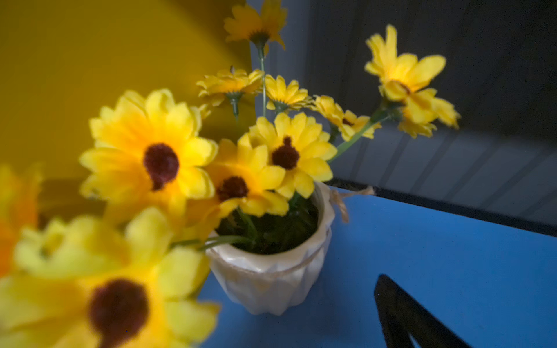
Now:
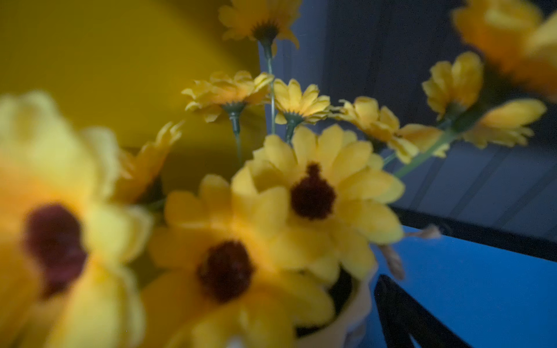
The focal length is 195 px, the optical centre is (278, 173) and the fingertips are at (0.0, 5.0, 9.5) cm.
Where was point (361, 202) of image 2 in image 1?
[312, 159]
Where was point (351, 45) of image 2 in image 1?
[329, 45]
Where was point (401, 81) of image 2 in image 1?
[370, 78]
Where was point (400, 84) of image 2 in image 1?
[369, 81]
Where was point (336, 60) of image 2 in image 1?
[316, 58]
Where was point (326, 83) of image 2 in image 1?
[307, 77]
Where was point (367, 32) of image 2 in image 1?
[342, 34]
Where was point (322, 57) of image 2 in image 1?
[304, 55]
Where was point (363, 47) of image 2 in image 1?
[339, 47]
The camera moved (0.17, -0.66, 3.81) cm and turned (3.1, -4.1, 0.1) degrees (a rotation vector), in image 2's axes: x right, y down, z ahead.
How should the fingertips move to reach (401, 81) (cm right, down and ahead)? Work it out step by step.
Match in image 1: (370, 78)
Lens distortion: small
Without the rotation = (370, 78) rotated by (-3.1, 4.1, -0.1) degrees = (385, 87)
Disparity in x = 385 - 401 = -16 px
Pixels from centre = 385 - 278 = 107 px
Depth = (focal length · move right - pixels from centre · move ahead) / disparity = (195 · 0.17 - 107 · 3.81) / (-16) = (33.15 - 407.67) / (-16) = -374.52 / (-16) = 23.4 cm
Right of the camera ≈ 14.8 cm
Down from the camera ≈ -10.4 cm
From the fingertips = (right, down, depth) - fingertips = (14.8, -10.4, 23.4) - (0.0, 5.0, 9.5) = (14.8, -15.4, 13.9) cm
Between the fingers? no
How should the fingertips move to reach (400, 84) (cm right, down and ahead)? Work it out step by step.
Match in image 1: (369, 81)
Lens distortion: small
Without the rotation = (369, 81) rotated by (-3.1, 4.1, -0.1) degrees = (384, 90)
Disparity in x = 384 - 400 = -16 px
Pixels from centre = 384 - 278 = 106 px
Depth = (focal length · move right - pixels from centre · move ahead) / disparity = (195 · 0.17 - 106 · 3.81) / (-16) = (33.15 - 403.86) / (-16) = -370.71 / (-16) = 23.2 cm
Right of the camera ≈ 14.5 cm
Down from the camera ≈ -9.9 cm
From the fingertips = (right, down, depth) - fingertips = (14.5, -9.9, 23.2) - (0.0, 5.0, 9.5) = (14.5, -14.9, 13.7) cm
Between the fingers? no
